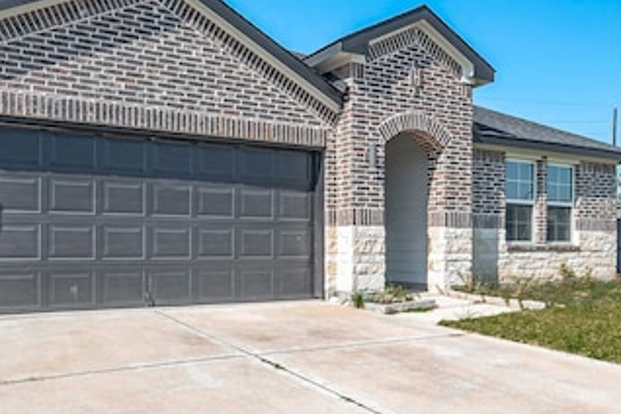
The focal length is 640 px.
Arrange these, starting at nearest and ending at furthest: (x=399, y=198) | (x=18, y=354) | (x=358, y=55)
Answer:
(x=18, y=354) → (x=358, y=55) → (x=399, y=198)

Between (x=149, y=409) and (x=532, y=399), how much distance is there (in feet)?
10.2

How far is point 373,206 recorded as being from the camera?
36.5 feet

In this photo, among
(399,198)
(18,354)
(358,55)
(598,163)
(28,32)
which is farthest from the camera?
(598,163)

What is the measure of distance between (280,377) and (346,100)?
630 cm

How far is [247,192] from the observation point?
1047 cm

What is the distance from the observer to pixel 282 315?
9.41 meters

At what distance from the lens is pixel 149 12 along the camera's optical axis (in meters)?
9.43

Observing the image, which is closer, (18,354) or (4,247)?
(18,354)

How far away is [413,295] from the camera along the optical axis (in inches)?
436

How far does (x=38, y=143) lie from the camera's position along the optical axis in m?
8.67

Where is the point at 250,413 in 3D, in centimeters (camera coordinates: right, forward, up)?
(-45, 479, -152)

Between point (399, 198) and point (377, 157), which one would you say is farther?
point (399, 198)

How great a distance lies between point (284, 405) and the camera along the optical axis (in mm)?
5017

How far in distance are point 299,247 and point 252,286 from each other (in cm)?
109

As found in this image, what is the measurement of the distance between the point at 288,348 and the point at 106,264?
3549 millimetres

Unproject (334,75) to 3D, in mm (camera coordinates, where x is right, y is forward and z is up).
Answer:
(421, 11364, 2384)

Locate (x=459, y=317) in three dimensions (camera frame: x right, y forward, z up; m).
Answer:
(2.19, 9.76, -1.61)

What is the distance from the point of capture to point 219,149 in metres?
10.2

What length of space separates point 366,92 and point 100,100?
15.1 ft

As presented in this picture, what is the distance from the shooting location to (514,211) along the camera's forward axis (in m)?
14.9

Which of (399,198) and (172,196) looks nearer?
(172,196)

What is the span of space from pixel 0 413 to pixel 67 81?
213 inches
